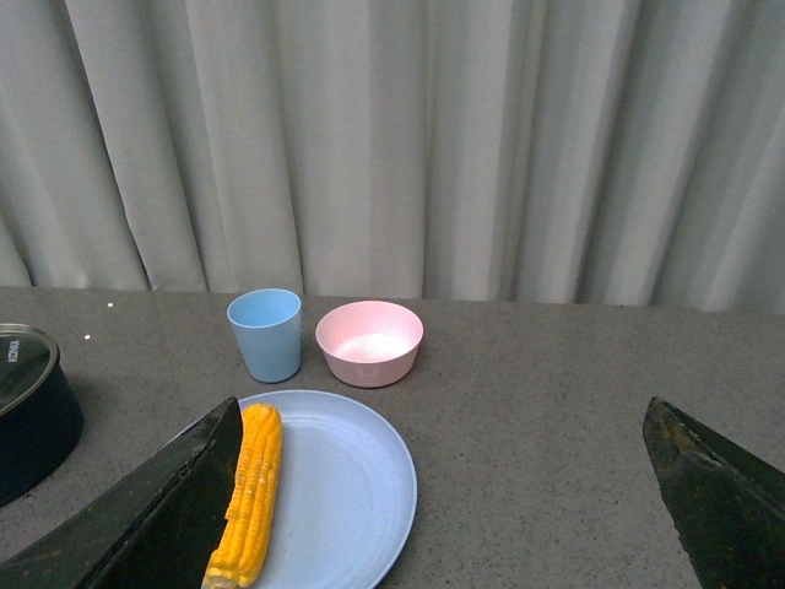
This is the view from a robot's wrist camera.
How far should you strafe to line up with the corn at <238, 557> in metres? Round it.
0.11 to the left
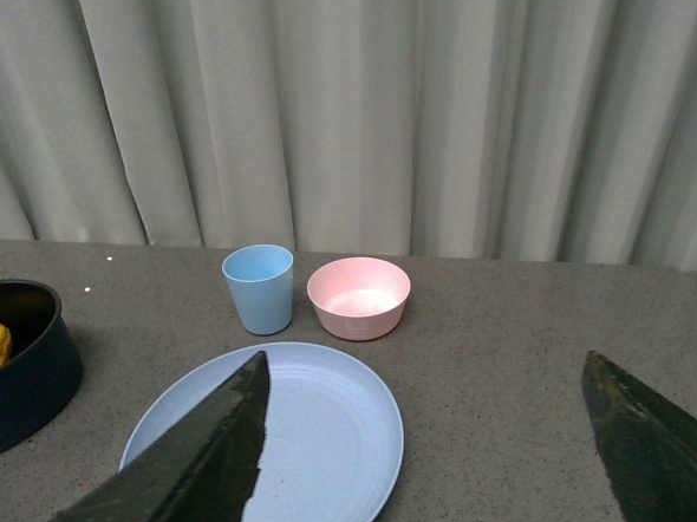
How far should you strafe to line up with the plate at <334, 431> in metres? Round it.
0.05 to the left
